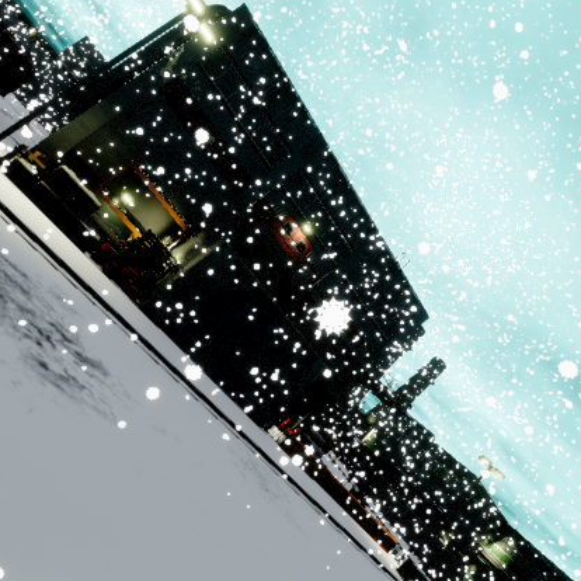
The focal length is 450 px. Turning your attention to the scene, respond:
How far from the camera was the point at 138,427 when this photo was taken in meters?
10.3

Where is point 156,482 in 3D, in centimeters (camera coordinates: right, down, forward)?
(-255, 374, 884)

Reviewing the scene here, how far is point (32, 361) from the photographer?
8652mm

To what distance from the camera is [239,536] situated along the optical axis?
10.1 metres

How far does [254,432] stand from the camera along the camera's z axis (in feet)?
70.4

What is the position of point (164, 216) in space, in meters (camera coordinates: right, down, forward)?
(-7.32, -4.30, 28.55)

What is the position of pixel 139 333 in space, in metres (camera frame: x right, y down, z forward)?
(-5.31, 1.61, 16.91)

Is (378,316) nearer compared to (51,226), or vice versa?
(51,226)

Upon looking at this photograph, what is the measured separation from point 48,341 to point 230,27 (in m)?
23.7

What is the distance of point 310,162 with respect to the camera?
101 ft

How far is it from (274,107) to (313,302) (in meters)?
12.6

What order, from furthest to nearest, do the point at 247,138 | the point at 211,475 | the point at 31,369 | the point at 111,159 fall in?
the point at 247,138, the point at 111,159, the point at 211,475, the point at 31,369

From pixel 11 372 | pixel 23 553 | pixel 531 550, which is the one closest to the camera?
pixel 23 553

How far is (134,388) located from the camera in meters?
12.3

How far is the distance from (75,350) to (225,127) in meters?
20.9

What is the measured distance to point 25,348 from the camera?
8837 mm

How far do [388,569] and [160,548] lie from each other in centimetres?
2184

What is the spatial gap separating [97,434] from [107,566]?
3071mm

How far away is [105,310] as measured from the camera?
16.3 m

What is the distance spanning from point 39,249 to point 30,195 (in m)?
4.88

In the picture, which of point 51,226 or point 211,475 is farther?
point 51,226

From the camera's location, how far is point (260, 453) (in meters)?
19.6

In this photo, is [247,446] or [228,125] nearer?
[247,446]
